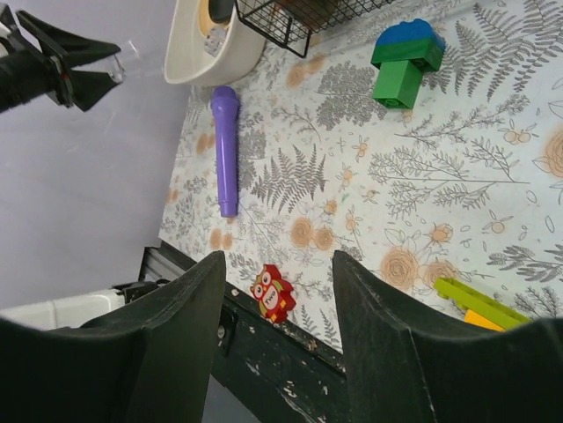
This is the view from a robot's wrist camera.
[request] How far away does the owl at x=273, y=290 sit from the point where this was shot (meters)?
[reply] About 0.451 meters.
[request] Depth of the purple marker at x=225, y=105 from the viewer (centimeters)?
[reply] About 58.9 centimeters.
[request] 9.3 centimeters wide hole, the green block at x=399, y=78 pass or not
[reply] Yes.
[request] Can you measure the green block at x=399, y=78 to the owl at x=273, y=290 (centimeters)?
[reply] About 28.7 centimeters.
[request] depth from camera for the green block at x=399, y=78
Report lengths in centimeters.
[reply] About 33.8 centimeters.
